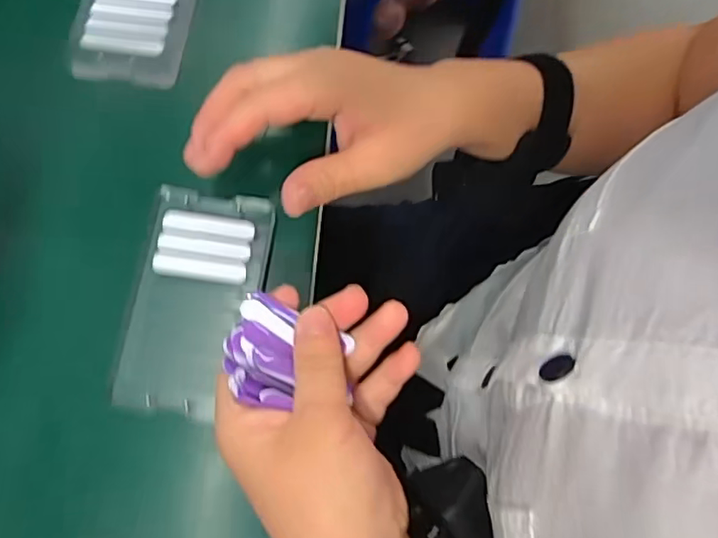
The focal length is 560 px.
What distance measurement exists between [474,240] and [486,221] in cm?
1.9

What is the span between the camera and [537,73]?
320 mm

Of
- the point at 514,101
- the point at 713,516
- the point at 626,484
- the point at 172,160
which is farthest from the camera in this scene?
the point at 172,160

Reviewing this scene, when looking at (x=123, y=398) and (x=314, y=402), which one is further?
(x=123, y=398)

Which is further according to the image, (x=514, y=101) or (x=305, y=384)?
(x=514, y=101)

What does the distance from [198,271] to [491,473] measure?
6.94 inches

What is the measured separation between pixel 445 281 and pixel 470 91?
20.2 cm

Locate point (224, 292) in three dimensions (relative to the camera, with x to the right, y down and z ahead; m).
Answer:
(-0.073, 0.013, 0.296)

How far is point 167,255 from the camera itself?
29.7 cm

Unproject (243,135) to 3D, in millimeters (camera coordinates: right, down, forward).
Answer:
(-54, -62, 261)

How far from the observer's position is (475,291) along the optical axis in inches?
16.72

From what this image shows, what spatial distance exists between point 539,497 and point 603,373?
0.170 ft

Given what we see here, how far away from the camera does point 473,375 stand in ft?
1.084

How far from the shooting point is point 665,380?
19.3 centimetres

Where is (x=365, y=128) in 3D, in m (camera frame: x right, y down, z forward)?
(0.002, -0.068, 0.272)

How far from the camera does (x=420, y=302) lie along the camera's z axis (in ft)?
1.539

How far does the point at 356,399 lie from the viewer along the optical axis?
26.1 centimetres

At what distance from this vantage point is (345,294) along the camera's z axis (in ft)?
0.821

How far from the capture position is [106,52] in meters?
0.330

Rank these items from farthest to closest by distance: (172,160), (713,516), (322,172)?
(172,160)
(322,172)
(713,516)

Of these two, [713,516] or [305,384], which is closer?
[713,516]
